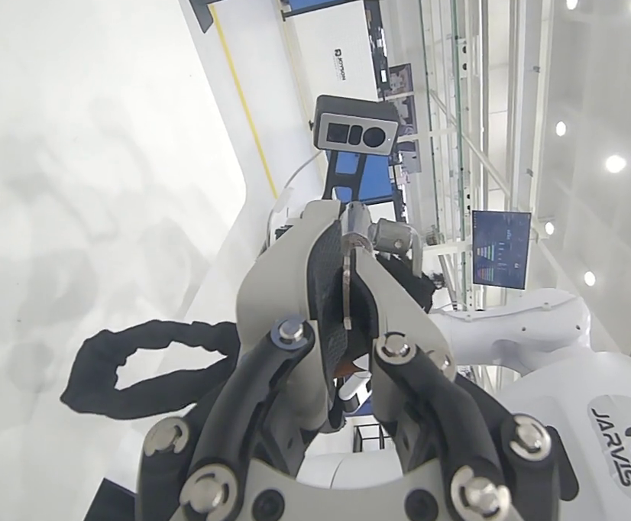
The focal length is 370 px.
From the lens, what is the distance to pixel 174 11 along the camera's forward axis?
529 mm

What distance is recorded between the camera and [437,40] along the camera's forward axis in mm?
4885

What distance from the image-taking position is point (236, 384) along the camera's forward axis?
0.083 metres

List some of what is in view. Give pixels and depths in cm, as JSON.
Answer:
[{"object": "silver lock cylinder", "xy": [393, 234], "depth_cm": 18.4}, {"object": "thin metal key", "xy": [345, 287], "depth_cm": 11.9}]

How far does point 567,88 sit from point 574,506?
17.250 ft

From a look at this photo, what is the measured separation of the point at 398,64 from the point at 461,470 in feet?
19.860

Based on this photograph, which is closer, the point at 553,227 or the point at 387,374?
the point at 387,374

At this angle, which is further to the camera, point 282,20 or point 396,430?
point 282,20

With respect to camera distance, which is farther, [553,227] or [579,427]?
[553,227]

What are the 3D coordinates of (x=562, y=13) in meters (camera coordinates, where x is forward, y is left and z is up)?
(3.838, -2.902, 2.913)

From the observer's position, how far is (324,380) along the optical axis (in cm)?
9.9

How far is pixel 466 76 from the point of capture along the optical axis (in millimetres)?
5026

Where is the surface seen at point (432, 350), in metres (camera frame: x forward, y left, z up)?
(0.088, -0.029, -0.022)

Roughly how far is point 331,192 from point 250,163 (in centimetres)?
266.0

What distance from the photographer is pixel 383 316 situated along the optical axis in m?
0.099

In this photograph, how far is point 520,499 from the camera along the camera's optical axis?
0.202ft

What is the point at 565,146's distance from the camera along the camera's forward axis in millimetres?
4330

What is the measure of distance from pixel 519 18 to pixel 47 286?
18.354ft
